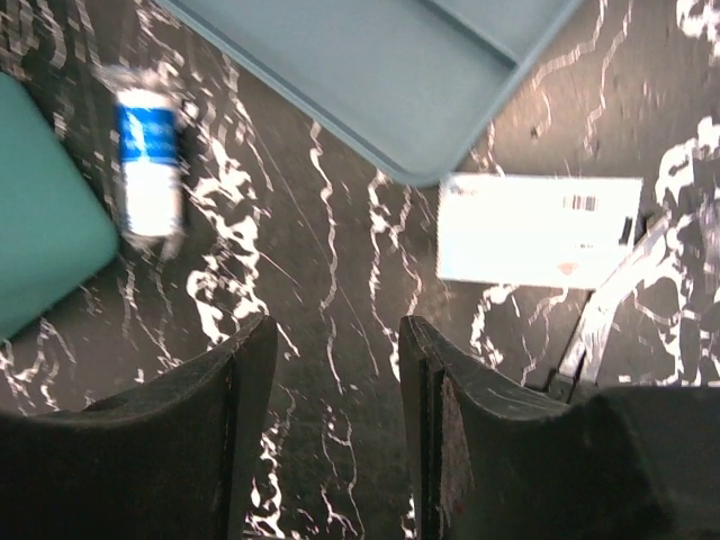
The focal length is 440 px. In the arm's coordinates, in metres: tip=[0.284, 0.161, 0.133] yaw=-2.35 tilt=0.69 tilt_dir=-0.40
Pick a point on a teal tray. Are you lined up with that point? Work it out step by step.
Teal tray: at (406, 78)
Spot straight below the gripper: (401, 254)
Offset right in the image ≈ 0.000 m
Offset up in the image ≈ 0.098 m
Image right, in the arm's axes = (cos(yaw), sin(yaw)) = (cos(-2.35), sin(-2.35)) = (-0.703, -0.711)
Image up, in the arm's axes = (-sin(yaw), cos(yaw)) = (0.711, -0.703)
Move = offset right * image right + offset up * image up = 0.000 * (-0.703, -0.711) + 0.098 * (0.711, -0.703) = (0.070, -0.069) m
Goal = tip + move = (0.284, 0.161) + (0.070, -0.069) = (0.354, 0.092) m
Distance to move = sqrt(0.070^2 + (-0.069)^2) = 0.098 m
Lined up (within 0.02 m)? 0.098 >= 0.02, so no
